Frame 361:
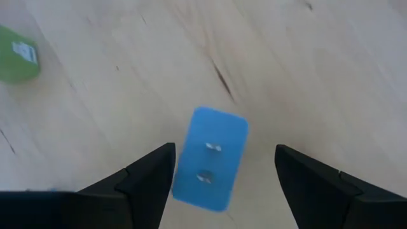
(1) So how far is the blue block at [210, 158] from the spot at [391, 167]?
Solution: approximately 14.0 cm
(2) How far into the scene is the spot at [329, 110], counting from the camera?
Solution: approximately 15.3 cm
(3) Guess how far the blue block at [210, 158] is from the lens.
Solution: approximately 10.1 cm
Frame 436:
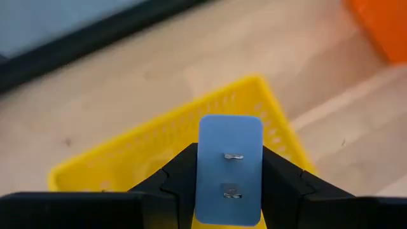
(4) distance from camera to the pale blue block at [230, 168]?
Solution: approximately 8.4 cm
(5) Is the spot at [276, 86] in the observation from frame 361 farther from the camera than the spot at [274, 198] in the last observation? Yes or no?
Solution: yes
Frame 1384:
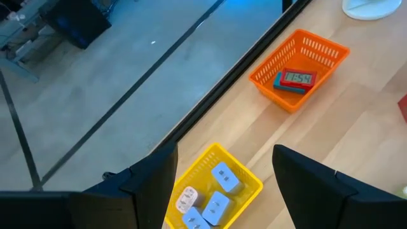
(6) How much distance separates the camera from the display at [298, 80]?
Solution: approximately 39.6 cm
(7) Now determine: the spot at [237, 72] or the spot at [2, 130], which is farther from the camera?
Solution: the spot at [2, 130]
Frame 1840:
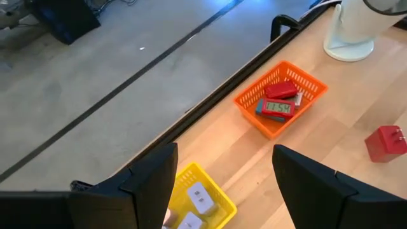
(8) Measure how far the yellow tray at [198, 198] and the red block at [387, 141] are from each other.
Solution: approximately 31.6 cm
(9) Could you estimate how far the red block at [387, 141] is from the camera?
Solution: approximately 32.4 cm
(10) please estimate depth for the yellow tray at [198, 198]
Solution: approximately 33.3 cm
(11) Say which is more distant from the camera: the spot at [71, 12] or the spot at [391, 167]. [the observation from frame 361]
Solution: the spot at [71, 12]
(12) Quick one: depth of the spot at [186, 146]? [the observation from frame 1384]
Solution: approximately 45.0 cm
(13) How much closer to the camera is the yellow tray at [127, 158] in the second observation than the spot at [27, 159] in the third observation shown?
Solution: 173.3 cm
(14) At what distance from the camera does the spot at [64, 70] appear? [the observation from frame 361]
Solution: approximately 16.6 cm
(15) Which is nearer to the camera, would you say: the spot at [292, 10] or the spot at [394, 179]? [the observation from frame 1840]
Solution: the spot at [394, 179]
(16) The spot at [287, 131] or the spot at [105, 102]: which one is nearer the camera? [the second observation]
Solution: the spot at [287, 131]
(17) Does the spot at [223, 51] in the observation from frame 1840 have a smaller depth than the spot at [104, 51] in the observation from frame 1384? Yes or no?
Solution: yes
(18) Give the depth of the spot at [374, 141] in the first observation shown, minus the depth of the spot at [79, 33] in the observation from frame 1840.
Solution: -221.6 cm
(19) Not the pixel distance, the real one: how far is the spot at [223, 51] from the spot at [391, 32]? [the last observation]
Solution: approximately 140.5 cm
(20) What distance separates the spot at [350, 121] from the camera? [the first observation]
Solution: approximately 15.1 cm
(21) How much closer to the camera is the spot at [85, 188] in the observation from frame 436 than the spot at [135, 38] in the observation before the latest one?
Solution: 203.2 cm
